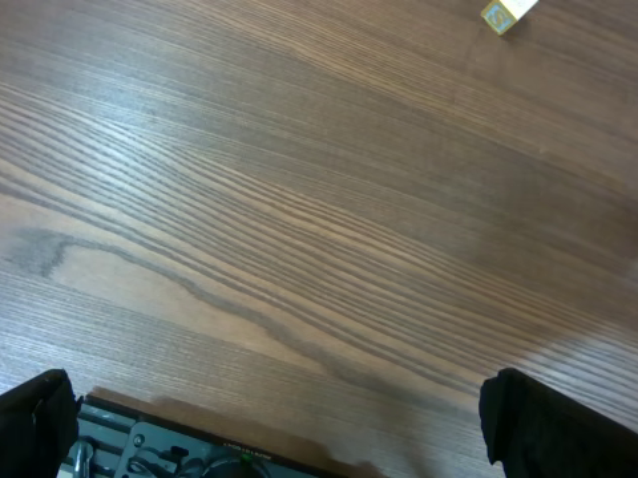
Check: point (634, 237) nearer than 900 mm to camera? Yes.
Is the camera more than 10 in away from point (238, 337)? Yes.
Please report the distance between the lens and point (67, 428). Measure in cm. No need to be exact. ~9 cm.
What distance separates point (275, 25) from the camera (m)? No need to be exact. ~0.41 m.
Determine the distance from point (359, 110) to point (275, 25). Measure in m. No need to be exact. ~0.11 m.
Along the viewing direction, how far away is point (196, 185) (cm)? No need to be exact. ~39 cm.
